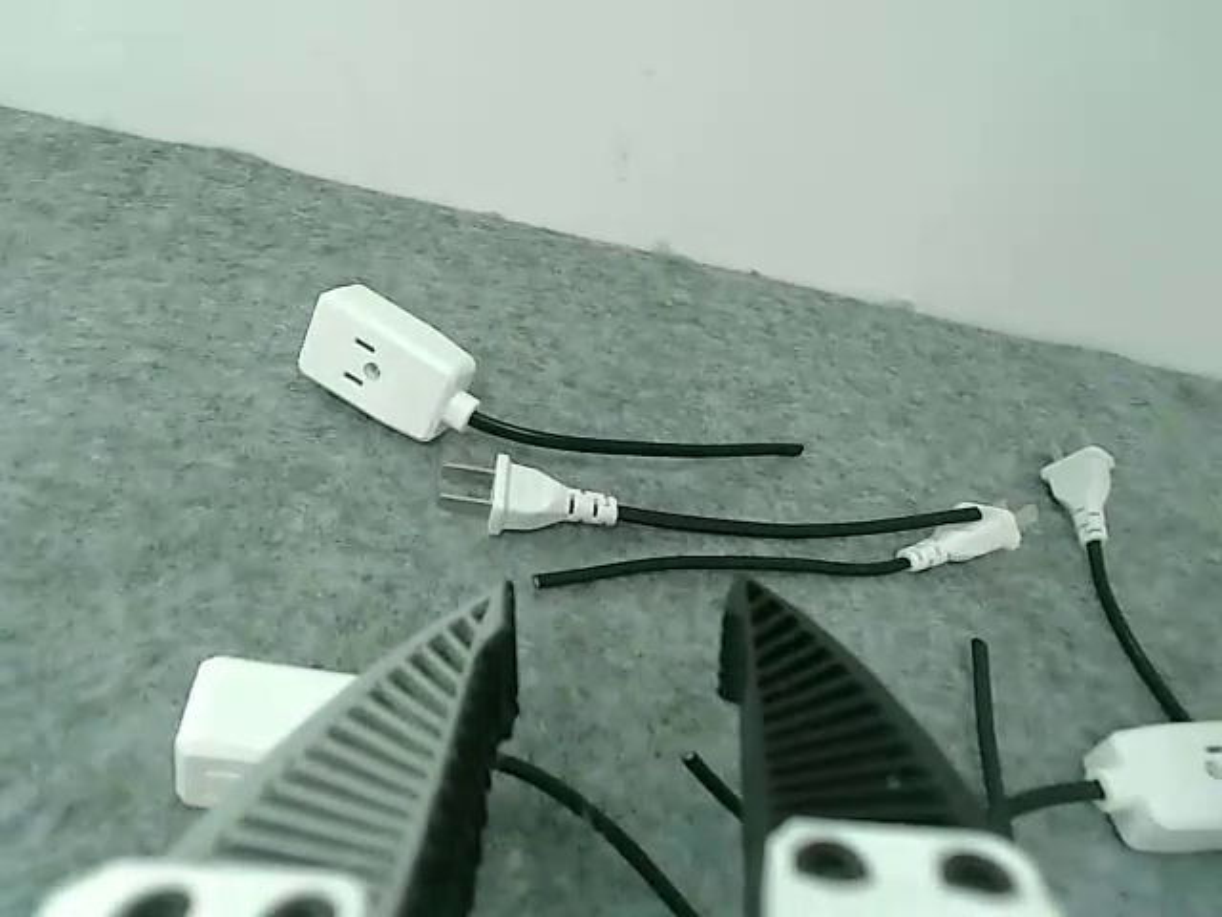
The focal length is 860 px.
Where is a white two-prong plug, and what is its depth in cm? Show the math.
Pixel: (520, 497)
Edges: (526, 466), (531, 529)
Apparent span = √((531 − 526)² + (529 − 466)²) = 63 px
Physical span ≈ 1.9 cm
Distance = focal length × physical span ÷ apparent span = 860 × 1.9 ÷ 63 = 25.9 cm
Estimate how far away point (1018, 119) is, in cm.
36.9
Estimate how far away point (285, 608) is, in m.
0.22
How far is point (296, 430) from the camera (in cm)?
26.4
